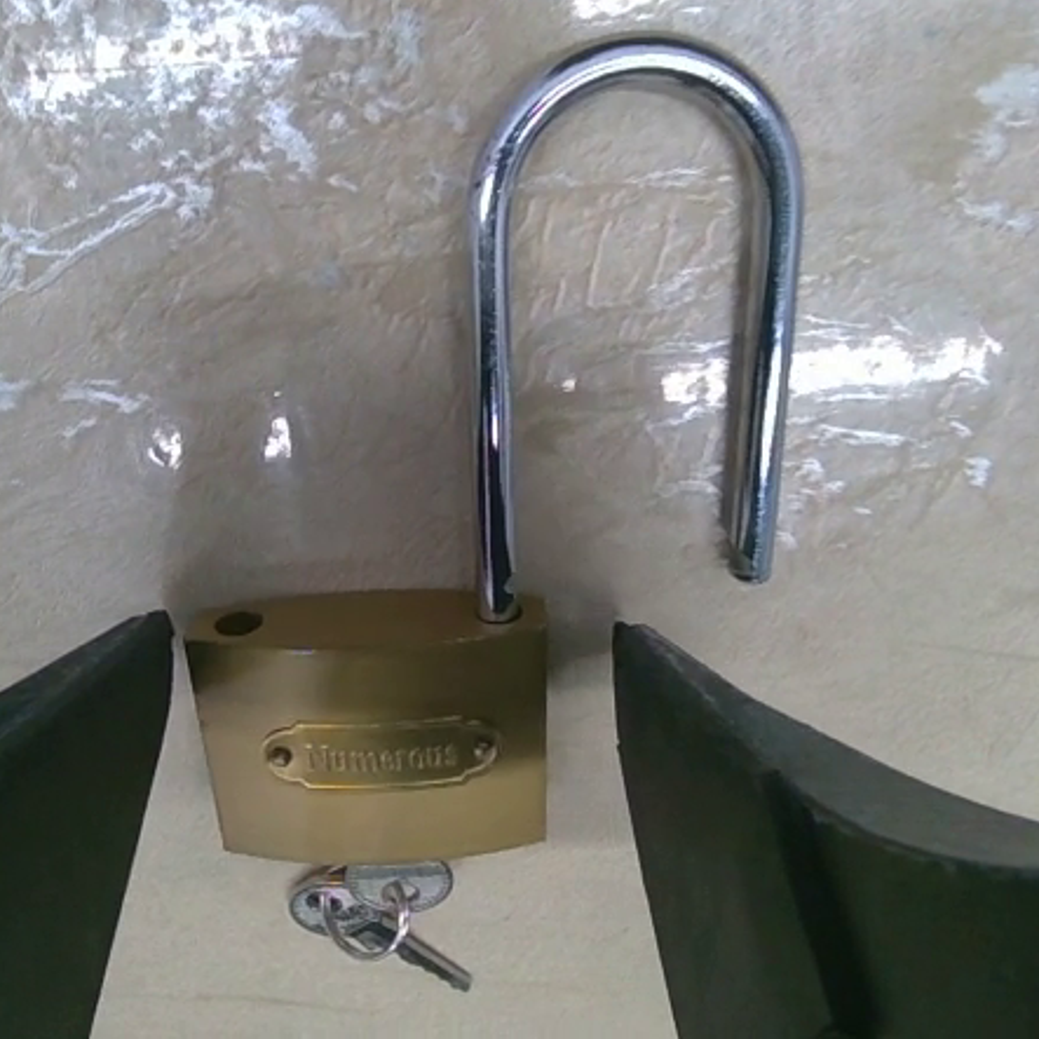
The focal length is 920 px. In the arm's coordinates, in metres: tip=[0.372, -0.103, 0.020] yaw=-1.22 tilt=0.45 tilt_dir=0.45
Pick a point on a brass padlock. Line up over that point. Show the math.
Brass padlock: pixel (371, 723)
Going straight down, the gripper lands at: (389, 634)
Error right in the picture: about -0.002 m
Error up in the picture: about -0.011 m
Picture right, in the arm's axes = (cos(yaw), sin(yaw)) = (cos(-1.22), sin(-1.22)) = (0.344, -0.939)
Picture up, in the arm's axes = (-sin(yaw), cos(yaw)) = (0.939, 0.344)
Move = error right * picture right + error up * picture up = -0.002 * (0.344, -0.939) + (-0.011) * (0.939, 0.344) = (-0.011, -0.002) m
Goal = tip + move = (0.372, -0.103) + (-0.011, -0.002) = (0.361, -0.105) m
Distance to move = sqrt((-0.011)^2 + (-0.002)^2) = 0.011 m
Lined up already (within 0.02 m)? 0.011 < 0.02, so yes
